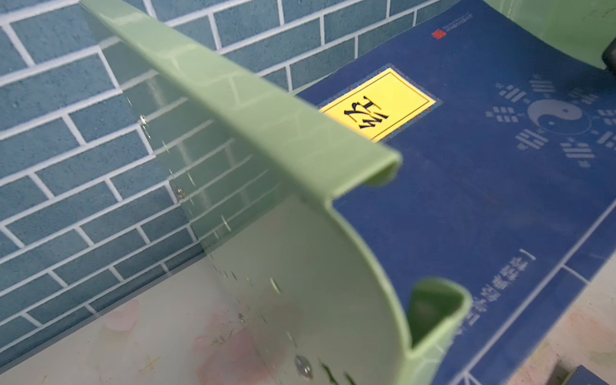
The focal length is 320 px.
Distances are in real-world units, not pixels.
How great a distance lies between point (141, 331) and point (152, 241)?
0.12 meters

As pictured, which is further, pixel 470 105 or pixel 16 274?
pixel 16 274

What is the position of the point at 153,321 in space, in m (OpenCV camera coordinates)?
(-0.226, 0.175, 0.431)

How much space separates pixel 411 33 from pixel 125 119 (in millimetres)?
332

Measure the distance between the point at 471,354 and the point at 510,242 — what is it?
1.51 inches

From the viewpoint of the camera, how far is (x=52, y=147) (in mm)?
345

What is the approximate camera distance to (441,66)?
168 mm

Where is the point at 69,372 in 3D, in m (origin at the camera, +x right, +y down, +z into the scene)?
(-0.325, 0.228, 0.387)

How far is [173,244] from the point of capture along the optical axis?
496 mm

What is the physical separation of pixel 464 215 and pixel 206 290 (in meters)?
0.43

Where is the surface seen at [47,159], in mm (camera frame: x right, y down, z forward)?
(-293, -33, 346)

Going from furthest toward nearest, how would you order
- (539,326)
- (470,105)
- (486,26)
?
(486,26) > (470,105) > (539,326)

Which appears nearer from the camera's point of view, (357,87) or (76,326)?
(357,87)

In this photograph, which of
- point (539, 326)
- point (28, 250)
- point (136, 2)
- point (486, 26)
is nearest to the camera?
point (539, 326)

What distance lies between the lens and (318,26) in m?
0.48

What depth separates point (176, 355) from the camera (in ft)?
1.29

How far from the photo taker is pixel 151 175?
1.394 ft

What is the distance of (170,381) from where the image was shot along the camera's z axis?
0.37 m

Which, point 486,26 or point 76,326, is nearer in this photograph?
point 486,26

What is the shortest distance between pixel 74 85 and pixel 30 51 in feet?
0.13

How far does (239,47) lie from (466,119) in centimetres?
34.9

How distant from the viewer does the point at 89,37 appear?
0.33 metres

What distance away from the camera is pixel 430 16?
599 millimetres
